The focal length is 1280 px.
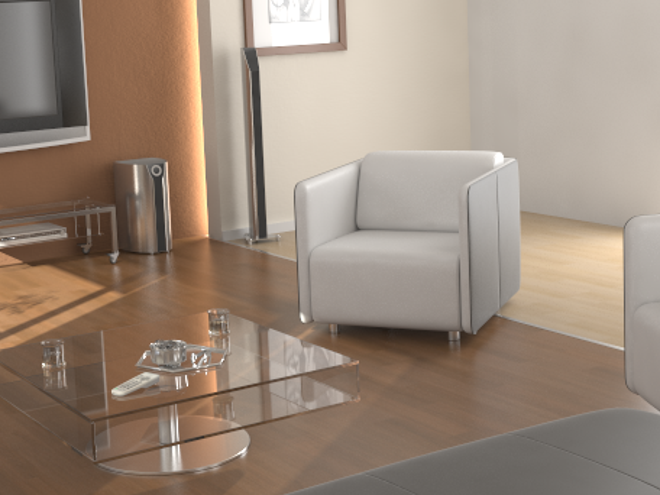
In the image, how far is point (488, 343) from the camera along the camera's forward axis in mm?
5299

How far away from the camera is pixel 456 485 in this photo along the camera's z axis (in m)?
2.85

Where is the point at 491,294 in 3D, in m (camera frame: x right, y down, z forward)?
(0.68, 0.20, 5.48)

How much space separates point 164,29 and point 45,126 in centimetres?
99

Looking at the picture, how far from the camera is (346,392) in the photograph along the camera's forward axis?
4087 millimetres

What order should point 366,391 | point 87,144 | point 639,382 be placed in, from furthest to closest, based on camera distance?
point 87,144, point 366,391, point 639,382

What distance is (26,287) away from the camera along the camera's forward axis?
22.0 feet

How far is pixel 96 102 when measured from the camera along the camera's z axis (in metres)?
7.50

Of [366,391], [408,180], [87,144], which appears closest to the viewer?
[366,391]

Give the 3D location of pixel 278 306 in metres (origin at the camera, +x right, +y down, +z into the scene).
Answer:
(-0.24, 0.27, 6.08)

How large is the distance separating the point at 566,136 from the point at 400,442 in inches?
168

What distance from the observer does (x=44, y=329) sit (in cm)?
579

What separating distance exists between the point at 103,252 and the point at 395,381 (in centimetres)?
321

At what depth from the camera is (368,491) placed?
2.84m

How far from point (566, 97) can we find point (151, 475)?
15.7ft

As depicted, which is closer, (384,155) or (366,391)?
(366,391)

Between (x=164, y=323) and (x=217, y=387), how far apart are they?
2.74 feet

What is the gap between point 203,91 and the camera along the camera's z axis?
7763 mm

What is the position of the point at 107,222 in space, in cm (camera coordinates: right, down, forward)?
(-133, -15, 765)

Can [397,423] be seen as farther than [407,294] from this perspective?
No

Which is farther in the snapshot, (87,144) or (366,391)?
(87,144)

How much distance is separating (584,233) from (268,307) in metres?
2.38

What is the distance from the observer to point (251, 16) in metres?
7.69
